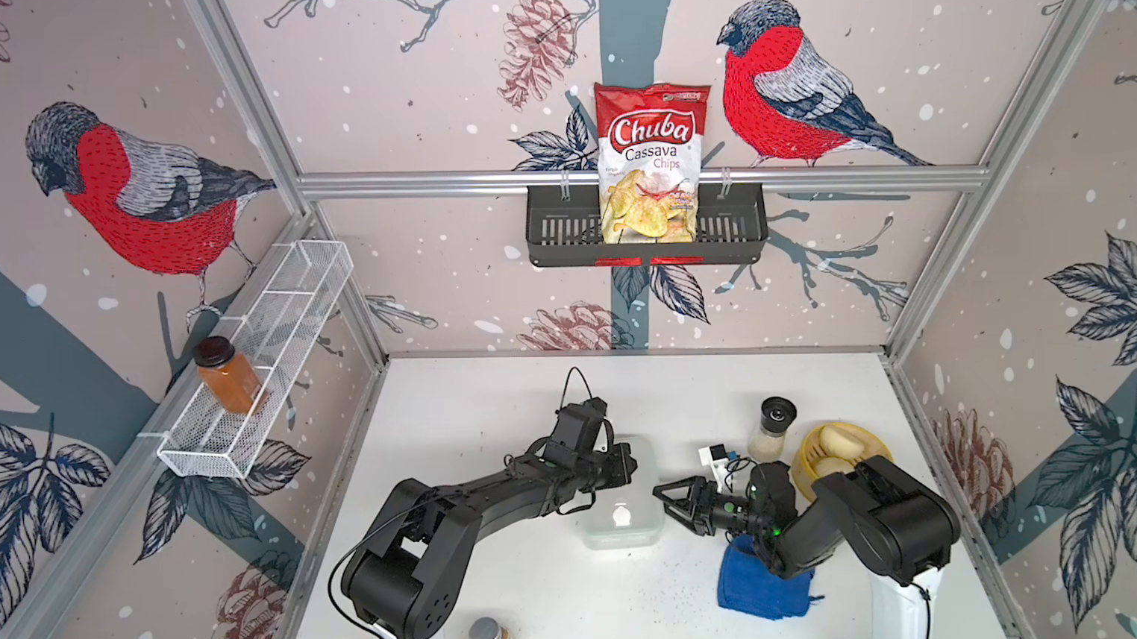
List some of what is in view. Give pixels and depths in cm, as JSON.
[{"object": "red cassava chips bag", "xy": [649, 136], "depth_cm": 86.4}, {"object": "small jar silver lid", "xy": [486, 634], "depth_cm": 74.0}, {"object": "salt grinder black top", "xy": [778, 414], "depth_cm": 97.7}, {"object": "aluminium horizontal frame bar", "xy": [326, 183], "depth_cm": 95.6}, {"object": "orange sauce bottle black cap", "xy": [227, 376], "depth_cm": 67.3}]
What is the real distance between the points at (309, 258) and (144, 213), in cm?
27.4
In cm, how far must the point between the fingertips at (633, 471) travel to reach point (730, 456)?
17.0
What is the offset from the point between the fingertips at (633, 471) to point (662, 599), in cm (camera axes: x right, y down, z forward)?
4.4, 19.8, -6.8
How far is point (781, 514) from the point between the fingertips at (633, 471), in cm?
26.1
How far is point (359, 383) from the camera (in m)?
1.22
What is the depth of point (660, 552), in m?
0.93
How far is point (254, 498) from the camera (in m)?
0.86
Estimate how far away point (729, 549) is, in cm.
91.4
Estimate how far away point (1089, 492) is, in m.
0.78
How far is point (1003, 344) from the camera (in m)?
0.94
